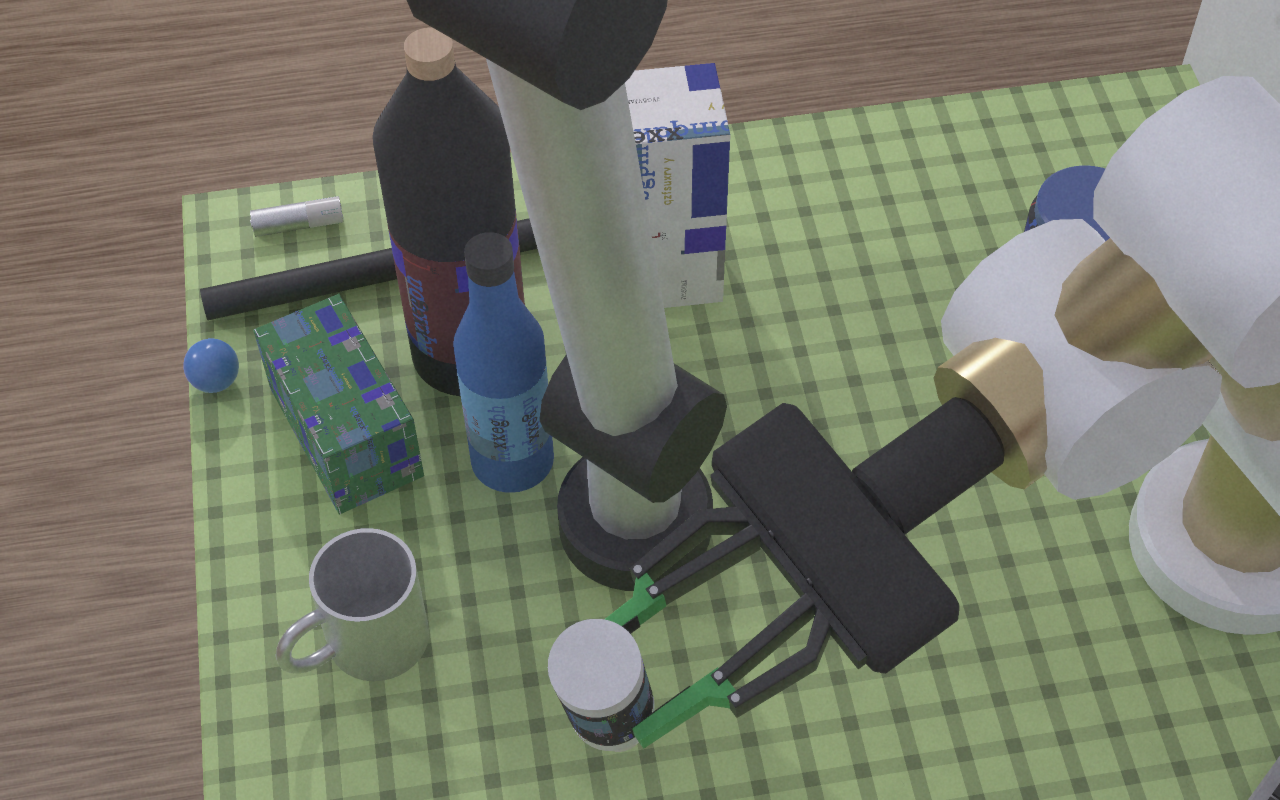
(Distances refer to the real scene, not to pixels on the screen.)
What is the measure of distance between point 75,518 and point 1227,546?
56.75 inches

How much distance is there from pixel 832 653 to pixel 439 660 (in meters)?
0.263

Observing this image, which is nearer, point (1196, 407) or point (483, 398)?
point (1196, 407)

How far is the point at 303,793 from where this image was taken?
1.194 meters

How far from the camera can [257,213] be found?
1.451 metres

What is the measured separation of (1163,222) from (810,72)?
1.746 meters

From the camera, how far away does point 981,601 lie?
1.271m

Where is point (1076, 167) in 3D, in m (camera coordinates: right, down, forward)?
(0.316, -0.168, 1.349)

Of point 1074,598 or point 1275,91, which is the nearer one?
point 1074,598

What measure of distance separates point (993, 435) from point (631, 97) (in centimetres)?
41.1

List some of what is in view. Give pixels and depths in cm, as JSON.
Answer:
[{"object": "ball", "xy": [211, 365], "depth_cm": 134.8}, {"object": "bottle", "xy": [601, 683], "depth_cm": 93.2}]

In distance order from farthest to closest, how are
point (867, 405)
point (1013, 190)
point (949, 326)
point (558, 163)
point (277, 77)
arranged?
point (277, 77)
point (1013, 190)
point (867, 405)
point (949, 326)
point (558, 163)

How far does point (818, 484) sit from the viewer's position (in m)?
1.017

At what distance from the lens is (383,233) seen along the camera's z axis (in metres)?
1.466

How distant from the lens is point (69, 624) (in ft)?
6.972

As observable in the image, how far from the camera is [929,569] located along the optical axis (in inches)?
39.14

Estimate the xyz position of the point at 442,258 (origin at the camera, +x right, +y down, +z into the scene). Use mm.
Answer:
(-132, -95, 1245)

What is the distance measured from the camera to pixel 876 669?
98.8 centimetres
